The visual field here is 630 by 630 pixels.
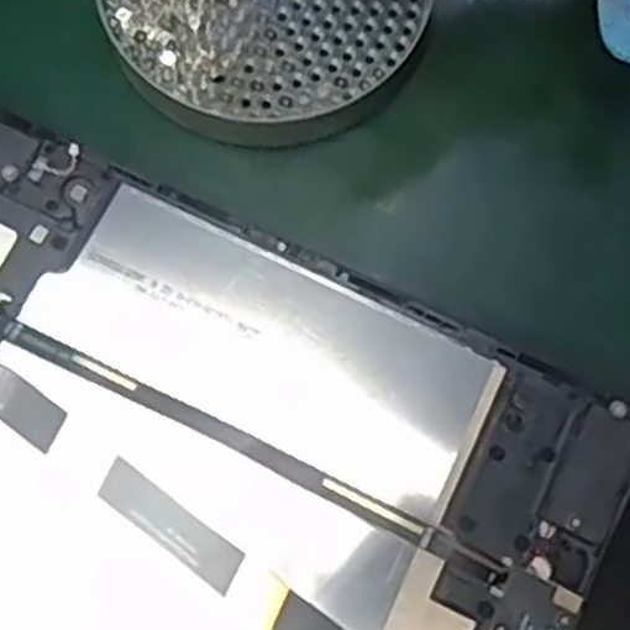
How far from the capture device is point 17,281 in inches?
11.25

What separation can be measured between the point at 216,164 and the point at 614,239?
0.446 feet

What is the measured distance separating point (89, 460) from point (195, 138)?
0.383ft

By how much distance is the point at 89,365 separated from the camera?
0.28 metres

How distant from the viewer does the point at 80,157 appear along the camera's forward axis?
29.3 cm

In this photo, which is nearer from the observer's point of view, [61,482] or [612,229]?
[61,482]

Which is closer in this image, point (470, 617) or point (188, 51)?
point (470, 617)

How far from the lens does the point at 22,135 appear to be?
29.4 centimetres

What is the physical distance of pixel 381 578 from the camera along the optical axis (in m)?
0.27

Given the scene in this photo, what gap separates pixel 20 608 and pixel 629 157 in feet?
0.80

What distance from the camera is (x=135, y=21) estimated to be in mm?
323

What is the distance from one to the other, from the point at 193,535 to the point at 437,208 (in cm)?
13.2

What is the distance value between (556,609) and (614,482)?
1.55 inches

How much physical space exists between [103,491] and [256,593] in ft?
0.17

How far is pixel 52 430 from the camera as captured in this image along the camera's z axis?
274 mm

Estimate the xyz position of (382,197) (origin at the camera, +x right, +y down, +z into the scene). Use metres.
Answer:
(0.022, -0.039, 0.318)

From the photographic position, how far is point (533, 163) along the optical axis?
327mm

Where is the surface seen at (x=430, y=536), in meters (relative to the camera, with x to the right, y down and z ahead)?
(0.032, 0.062, 0.269)

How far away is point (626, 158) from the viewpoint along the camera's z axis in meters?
0.33

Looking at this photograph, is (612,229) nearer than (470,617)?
No

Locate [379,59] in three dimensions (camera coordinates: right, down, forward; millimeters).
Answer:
(22, -87, 326)
